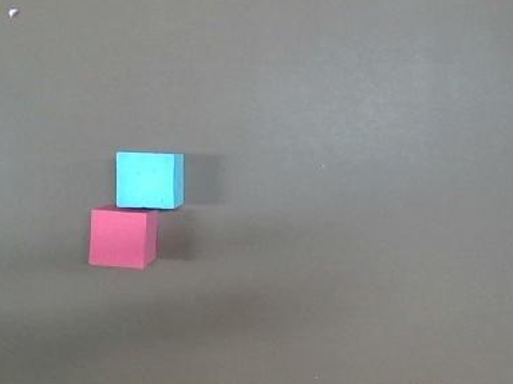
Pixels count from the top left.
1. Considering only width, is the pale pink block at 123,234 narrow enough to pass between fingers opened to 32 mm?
No.
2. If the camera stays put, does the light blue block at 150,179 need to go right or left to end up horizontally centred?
Right.
